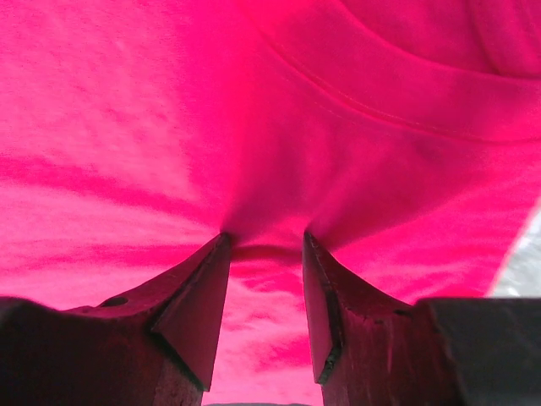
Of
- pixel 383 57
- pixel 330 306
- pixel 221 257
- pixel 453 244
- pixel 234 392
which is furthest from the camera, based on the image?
pixel 234 392

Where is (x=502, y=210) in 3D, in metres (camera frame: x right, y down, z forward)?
(0.093, 0.004, 0.136)

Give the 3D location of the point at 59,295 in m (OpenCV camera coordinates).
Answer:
(-0.116, 0.050, 0.175)

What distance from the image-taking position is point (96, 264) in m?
0.160

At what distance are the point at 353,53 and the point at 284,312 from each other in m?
0.142

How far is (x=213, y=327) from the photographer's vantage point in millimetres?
113

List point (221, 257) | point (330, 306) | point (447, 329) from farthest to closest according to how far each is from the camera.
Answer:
point (221, 257) > point (330, 306) > point (447, 329)

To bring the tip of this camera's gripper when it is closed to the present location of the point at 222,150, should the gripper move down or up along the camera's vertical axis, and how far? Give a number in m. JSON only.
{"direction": "up", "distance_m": 0.036}

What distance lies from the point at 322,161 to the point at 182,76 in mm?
55

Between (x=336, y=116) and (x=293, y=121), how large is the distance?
0.56 inches

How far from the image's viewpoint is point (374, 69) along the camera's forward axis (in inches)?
3.97

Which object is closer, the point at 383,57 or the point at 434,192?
the point at 383,57

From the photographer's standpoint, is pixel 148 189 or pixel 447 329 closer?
pixel 447 329

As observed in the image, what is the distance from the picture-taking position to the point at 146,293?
3.25 inches

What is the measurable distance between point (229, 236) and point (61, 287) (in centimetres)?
9.8

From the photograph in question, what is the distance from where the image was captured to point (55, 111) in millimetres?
108

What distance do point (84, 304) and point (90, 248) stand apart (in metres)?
0.048

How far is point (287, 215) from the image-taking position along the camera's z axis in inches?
5.50

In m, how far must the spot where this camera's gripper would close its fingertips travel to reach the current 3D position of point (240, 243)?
0.011

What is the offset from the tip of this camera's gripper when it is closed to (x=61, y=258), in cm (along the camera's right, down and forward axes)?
(-9.8, 0.9, 0.8)

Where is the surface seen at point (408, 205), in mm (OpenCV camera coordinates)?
(52, 2, 132)

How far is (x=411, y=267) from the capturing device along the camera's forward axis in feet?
0.535

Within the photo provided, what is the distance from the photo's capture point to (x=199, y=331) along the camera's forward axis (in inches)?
3.70

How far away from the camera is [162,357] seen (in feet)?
0.218

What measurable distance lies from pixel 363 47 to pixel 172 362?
0.317ft

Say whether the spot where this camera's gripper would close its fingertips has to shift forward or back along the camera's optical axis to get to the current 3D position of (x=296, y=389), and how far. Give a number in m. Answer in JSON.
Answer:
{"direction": "forward", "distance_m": 0.116}

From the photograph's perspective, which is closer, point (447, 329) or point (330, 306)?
point (447, 329)
